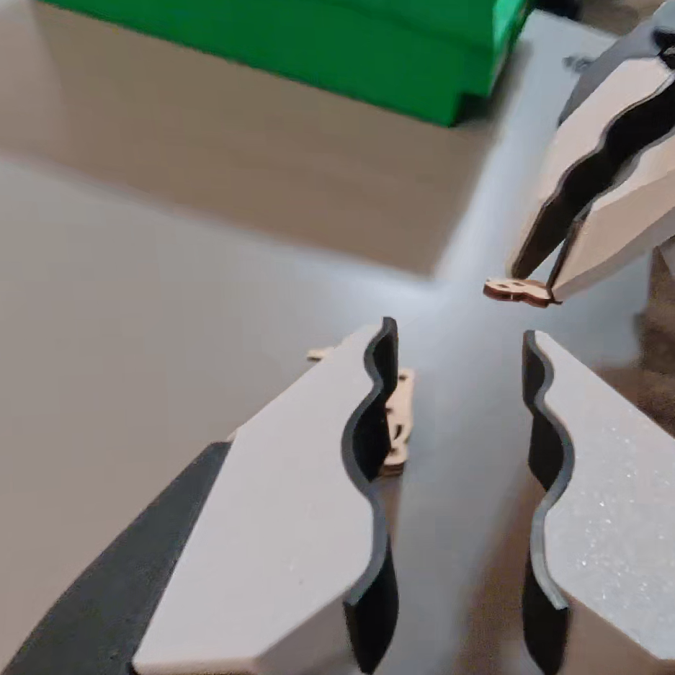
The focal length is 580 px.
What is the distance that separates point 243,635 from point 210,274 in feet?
0.691

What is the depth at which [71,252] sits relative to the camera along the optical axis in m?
0.272

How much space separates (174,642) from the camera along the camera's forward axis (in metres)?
0.068

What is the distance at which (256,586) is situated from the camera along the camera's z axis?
2.89 inches

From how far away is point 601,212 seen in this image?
153 millimetres

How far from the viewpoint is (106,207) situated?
0.292 meters

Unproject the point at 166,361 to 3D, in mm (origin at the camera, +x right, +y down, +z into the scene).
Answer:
(-59, 10, 235)

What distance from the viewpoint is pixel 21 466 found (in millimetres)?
206

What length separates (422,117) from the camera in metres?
0.357

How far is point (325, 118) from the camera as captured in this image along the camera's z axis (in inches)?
13.87

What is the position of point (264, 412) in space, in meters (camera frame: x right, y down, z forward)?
(-0.011, 0.014, 0.106)

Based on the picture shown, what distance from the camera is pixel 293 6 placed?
1.120ft

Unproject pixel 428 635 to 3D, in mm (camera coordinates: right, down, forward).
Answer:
(28, 90, 165)
